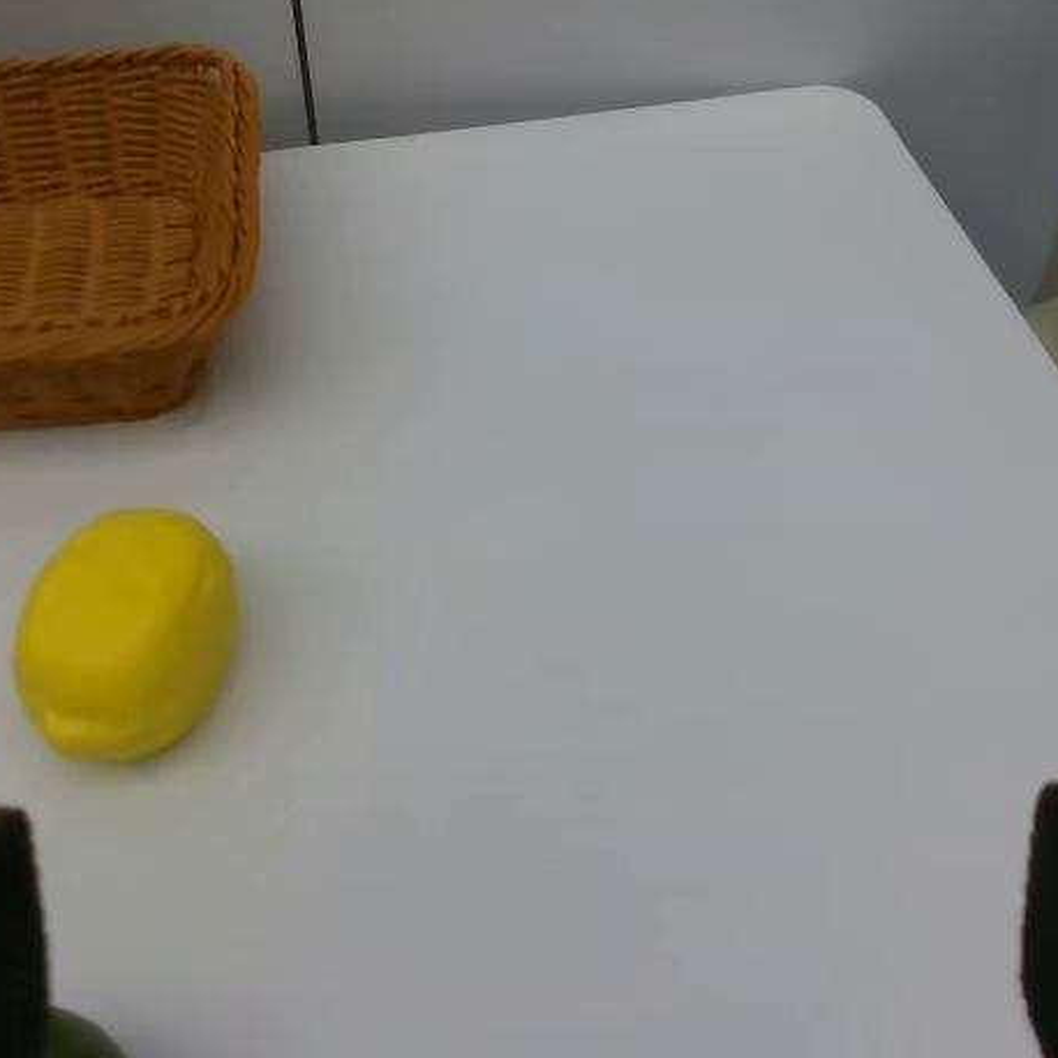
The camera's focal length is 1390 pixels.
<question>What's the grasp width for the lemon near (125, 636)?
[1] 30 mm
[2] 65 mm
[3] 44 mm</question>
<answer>[2] 65 mm</answer>
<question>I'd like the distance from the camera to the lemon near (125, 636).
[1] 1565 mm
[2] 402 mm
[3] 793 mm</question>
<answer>[2] 402 mm</answer>
